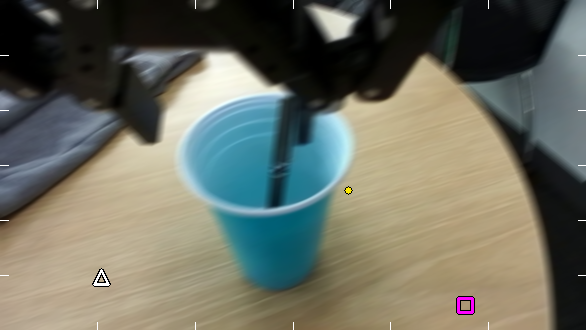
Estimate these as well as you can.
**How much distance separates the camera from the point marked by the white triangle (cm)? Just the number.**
26.3

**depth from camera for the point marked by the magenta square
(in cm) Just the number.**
23.4

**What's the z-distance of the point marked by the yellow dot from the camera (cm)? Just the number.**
31.3

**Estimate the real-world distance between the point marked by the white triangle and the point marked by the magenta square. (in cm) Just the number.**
27.1

